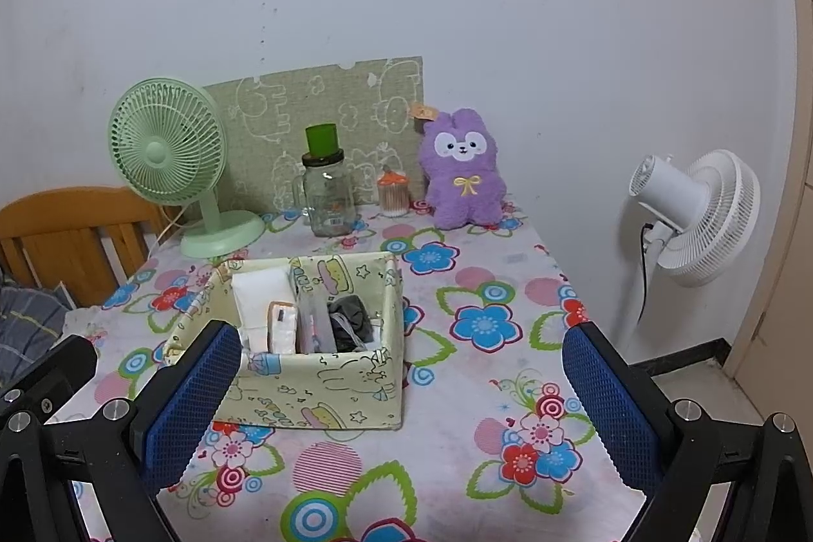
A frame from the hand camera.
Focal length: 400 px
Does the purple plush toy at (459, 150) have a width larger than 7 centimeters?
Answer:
yep
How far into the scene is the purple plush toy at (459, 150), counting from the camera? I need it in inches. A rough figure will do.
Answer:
26 inches
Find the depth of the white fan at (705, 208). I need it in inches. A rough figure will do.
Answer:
23 inches
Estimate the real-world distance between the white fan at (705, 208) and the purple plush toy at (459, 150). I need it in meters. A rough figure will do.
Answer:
0.49 meters
